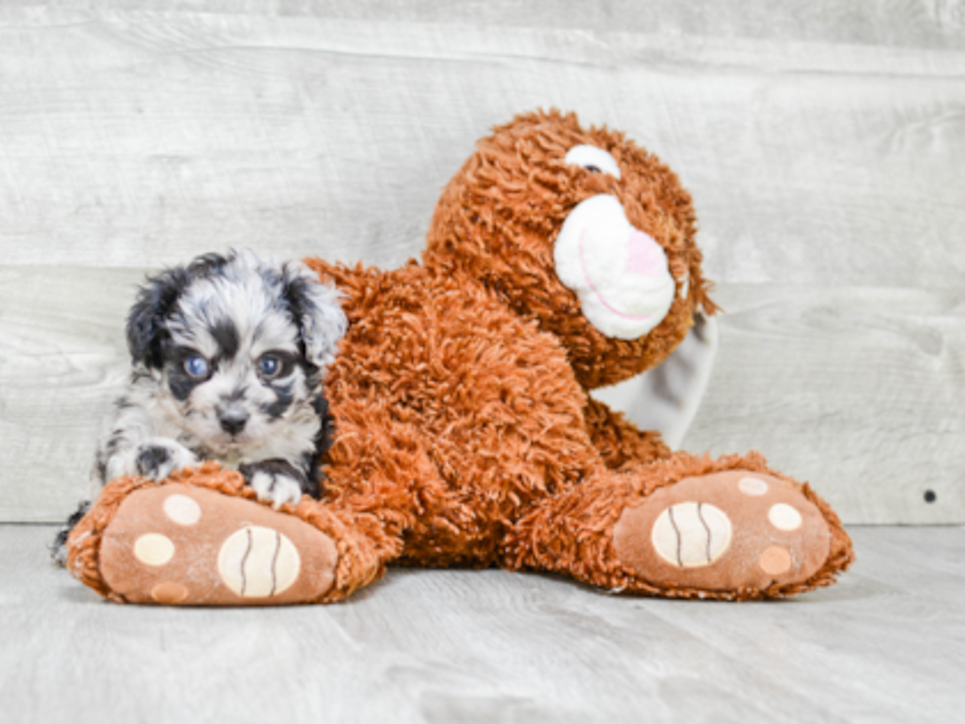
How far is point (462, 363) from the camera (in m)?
0.770
